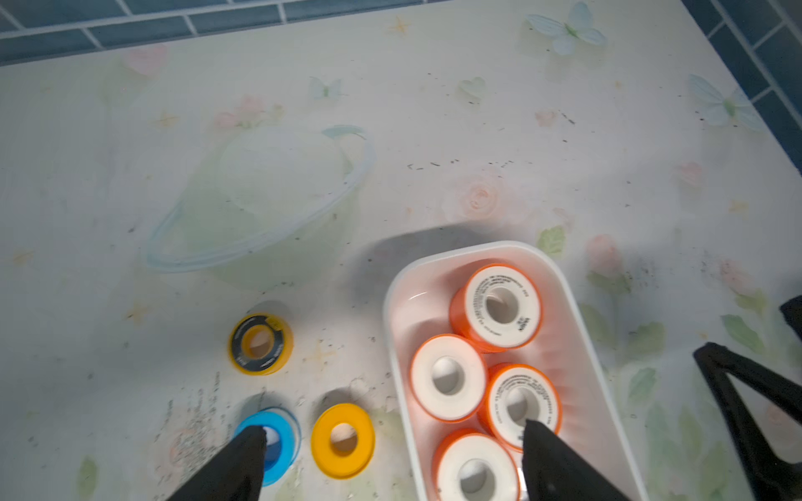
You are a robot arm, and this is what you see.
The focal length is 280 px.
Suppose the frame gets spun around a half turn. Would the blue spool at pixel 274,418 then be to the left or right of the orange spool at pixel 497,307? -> right
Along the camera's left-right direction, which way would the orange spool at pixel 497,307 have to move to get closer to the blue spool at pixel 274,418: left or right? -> left
